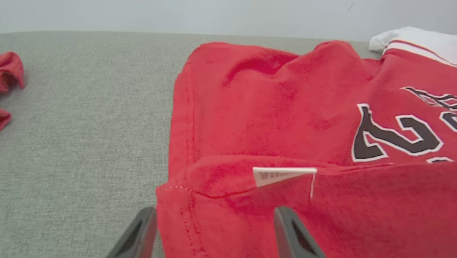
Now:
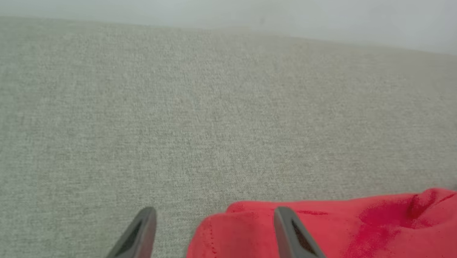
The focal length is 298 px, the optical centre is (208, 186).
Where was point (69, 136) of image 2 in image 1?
[130, 66]
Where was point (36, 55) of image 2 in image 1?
[114, 40]
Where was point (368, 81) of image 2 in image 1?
hidden
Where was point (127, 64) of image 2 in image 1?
[167, 42]
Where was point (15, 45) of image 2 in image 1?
[102, 37]
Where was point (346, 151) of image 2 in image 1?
hidden
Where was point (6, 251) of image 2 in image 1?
[93, 102]
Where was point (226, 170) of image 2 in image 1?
hidden
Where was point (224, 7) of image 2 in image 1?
[243, 32]
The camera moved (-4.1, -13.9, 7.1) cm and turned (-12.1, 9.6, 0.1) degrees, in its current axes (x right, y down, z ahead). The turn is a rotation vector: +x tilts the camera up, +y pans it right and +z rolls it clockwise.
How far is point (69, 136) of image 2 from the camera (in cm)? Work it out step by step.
In image 1: (130, 66)
Lens distortion: small
Corrected for the turn = (130, 66) rotated by (12.1, -9.6, -0.1) degrees = (59, -27)
Parallax in y = -27 - 136 = -163 px
Pixels from centre = -27 - 186 = -213 px
Depth = (focal length × move down - pixels from centre × move ahead) / parallax = (298 × (-13.9) - (-213) × 7.1) / (-163) = (-4142.2 - (-1512.3)) / (-163) = -2629.9 / (-163) = 16.1 cm
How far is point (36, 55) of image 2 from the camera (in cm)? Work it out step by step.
In image 1: (114, 40)
Lens distortion: small
Corrected for the turn = (114, 40) rotated by (12.1, -9.6, -0.1) degrees = (35, -65)
Parallax in y = -65 - 55 = -120 px
Pixels from centre = -65 - 186 = -251 px
Depth = (focal length × move down - pixels from centre × move ahead) / parallax = (298 × (-13.9) - (-251) × 7.1) / (-120) = (-4142.2 - (-1782.1)) / (-120) = -2360.1 / (-120) = 19.7 cm
